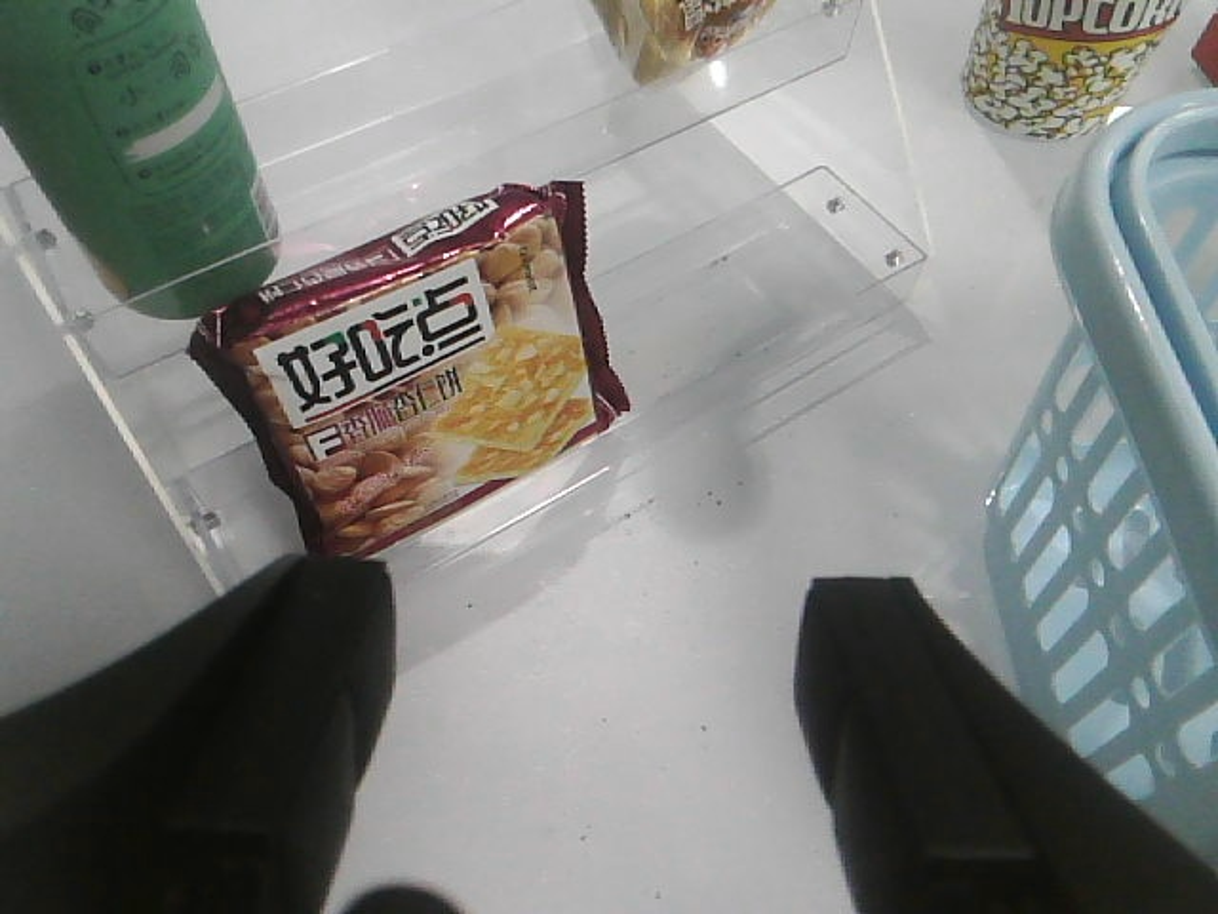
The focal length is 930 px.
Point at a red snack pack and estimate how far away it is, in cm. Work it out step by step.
Pixel: (412, 372)
Opposite edges: (259, 447), (588, 292)
Apparent span = sqrt((588 - 259)^2 + (447 - 292)^2) = 364 px
Real span ≈ 13.6 cm
Depth = focal length * real span / apparent span = 930 * 13.6 / 364 = 34.7 cm
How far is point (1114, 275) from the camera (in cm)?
24.5
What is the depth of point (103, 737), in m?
0.074
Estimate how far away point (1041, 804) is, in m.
0.075
